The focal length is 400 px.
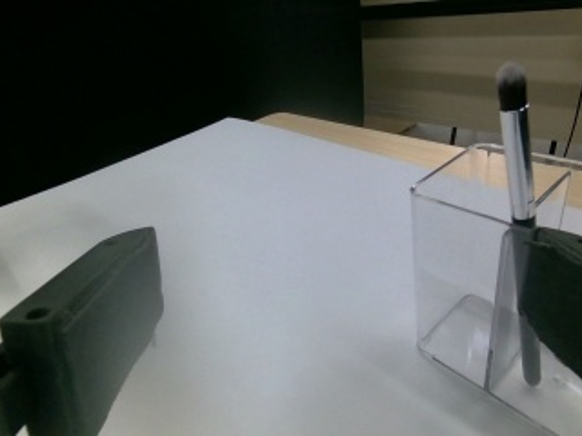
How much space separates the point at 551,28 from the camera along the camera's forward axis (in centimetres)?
117.6

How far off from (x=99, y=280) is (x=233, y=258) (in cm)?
25.2

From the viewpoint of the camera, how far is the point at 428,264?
178 mm

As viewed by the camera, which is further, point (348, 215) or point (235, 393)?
point (348, 215)

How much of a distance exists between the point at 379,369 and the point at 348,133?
1.389 ft

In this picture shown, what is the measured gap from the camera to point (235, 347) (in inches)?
9.53

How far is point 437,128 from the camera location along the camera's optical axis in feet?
6.625

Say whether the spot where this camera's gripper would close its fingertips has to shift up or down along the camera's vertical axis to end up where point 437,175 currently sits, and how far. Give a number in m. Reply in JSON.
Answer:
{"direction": "up", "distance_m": 0.026}

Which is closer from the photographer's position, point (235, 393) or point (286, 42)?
point (235, 393)

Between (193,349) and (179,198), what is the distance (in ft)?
0.745

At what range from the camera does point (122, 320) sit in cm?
7.7

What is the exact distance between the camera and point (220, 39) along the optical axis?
1025 millimetres

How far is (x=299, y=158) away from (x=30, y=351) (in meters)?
0.426

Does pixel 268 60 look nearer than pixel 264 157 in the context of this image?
No

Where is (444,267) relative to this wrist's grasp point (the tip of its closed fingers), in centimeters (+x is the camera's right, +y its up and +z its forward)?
(5.4, -1.5, 5.8)

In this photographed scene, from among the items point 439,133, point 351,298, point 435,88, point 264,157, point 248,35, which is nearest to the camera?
point 351,298

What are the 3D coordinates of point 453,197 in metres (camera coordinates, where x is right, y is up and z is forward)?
(0.080, 0.010, 0.191)

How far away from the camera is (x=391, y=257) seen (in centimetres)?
28.6

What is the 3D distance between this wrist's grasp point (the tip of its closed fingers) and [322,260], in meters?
0.188

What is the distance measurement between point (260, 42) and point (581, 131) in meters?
1.063

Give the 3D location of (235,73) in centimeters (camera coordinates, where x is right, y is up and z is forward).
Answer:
(-15.0, 39.3, 107.7)

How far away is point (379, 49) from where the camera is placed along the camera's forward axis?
5.514 ft

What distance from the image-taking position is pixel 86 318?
2.56 inches

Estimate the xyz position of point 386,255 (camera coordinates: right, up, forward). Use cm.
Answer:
(7.0, -2.7, 28.9)

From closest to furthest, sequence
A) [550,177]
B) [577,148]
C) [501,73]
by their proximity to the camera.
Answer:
[501,73]
[550,177]
[577,148]

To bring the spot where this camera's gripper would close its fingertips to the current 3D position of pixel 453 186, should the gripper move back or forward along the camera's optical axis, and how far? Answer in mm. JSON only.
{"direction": "forward", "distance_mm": 76}
